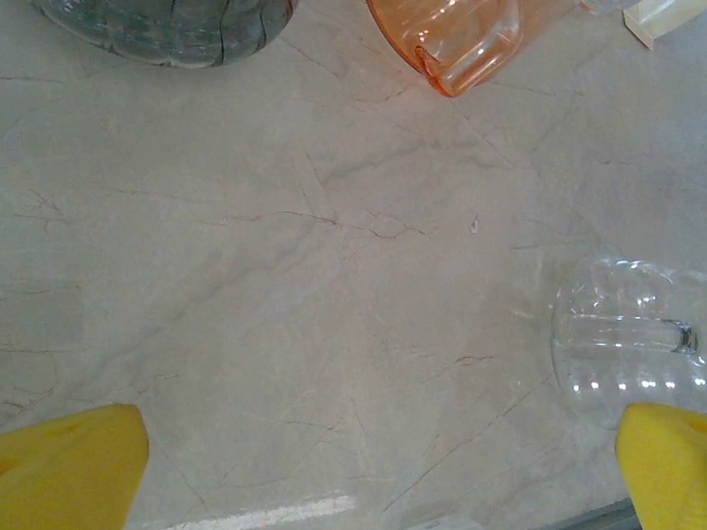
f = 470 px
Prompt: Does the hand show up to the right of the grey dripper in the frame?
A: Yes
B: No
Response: A: Yes

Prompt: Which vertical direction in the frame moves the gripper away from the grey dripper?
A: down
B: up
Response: A: down

